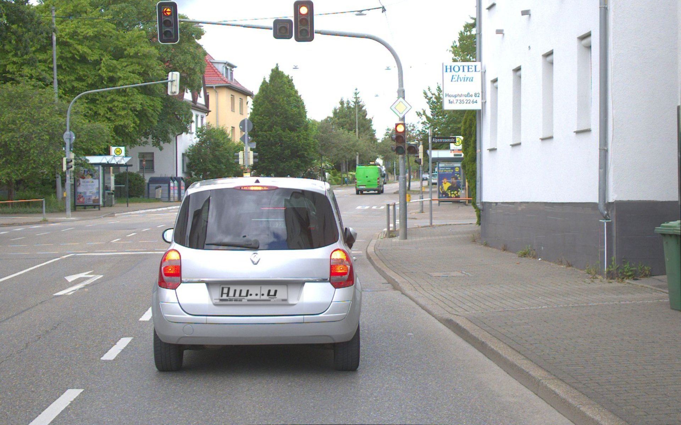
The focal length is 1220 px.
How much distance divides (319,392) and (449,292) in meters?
7.62

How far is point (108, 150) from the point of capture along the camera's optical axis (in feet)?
233

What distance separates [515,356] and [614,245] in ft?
23.1

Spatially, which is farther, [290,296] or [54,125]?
[54,125]

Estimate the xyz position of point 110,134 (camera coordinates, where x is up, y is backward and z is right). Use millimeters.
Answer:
(3758, -62140, -11667)

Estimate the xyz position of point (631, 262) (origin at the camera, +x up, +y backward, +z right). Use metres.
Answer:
(-0.75, -16.63, 4.01)

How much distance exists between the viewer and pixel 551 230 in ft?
68.0

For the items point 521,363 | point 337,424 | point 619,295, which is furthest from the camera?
point 619,295

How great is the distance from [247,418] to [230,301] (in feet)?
4.73

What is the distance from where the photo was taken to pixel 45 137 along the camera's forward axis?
57.7 meters

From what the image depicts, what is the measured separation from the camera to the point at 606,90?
17.4 meters

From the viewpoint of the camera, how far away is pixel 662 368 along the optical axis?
9.14m

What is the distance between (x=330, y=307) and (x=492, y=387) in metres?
1.40

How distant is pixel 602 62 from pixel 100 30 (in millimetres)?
57026

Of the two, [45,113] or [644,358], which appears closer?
[644,358]

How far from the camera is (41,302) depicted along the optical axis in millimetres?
15551

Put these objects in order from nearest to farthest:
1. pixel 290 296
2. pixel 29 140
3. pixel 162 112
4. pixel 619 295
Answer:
pixel 290 296 < pixel 619 295 < pixel 29 140 < pixel 162 112

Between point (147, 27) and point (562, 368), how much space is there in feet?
219

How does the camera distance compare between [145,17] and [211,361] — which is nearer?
[211,361]

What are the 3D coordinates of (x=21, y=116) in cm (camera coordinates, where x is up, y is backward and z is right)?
(438, -5820, -1518)

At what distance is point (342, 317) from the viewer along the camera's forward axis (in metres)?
9.15

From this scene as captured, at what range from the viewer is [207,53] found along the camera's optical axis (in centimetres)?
7886

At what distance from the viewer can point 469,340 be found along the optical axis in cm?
1188
